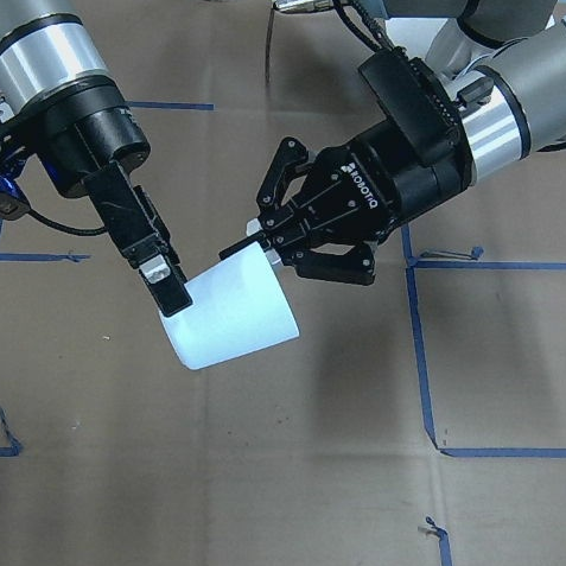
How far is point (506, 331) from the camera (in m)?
0.941
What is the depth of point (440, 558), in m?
0.811
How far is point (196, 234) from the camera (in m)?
0.988
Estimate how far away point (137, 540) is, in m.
0.804
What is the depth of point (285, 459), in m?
0.854
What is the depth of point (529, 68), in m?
0.579
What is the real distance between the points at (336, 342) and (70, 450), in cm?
31.0
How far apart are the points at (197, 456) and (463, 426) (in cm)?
28.3
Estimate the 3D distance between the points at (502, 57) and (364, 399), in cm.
40.8
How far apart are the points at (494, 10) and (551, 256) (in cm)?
30.1
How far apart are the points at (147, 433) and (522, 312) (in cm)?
44.9
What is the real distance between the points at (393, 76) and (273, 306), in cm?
17.1
